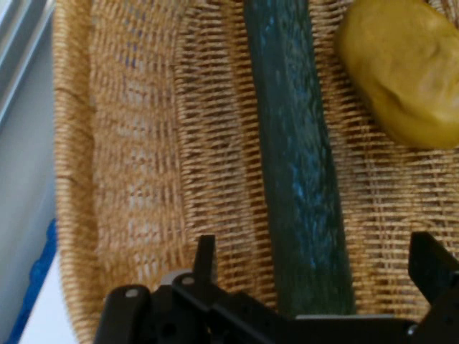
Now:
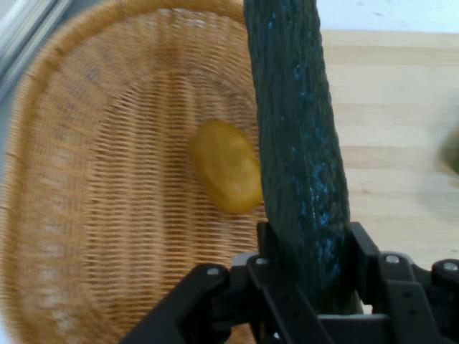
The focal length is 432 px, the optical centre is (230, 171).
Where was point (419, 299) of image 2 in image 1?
on the gripper
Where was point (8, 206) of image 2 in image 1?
[69, 172]
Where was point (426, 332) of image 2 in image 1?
on the gripper
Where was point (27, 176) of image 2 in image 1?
[92, 124]
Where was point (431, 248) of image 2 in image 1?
out of view
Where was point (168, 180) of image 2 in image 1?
hidden
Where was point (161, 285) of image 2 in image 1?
hidden
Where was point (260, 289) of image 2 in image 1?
on the gripper
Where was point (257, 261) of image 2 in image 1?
on the gripper
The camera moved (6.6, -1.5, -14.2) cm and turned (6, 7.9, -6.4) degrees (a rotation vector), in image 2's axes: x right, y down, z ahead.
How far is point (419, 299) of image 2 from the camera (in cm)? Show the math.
Match in image 1: it moves with the camera, so can't triangulate
Estimated depth ≈ 10.7 cm
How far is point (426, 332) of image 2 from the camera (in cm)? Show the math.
Match in image 1: it moves with the camera, so can't triangulate
Estimated depth ≈ 9.4 cm
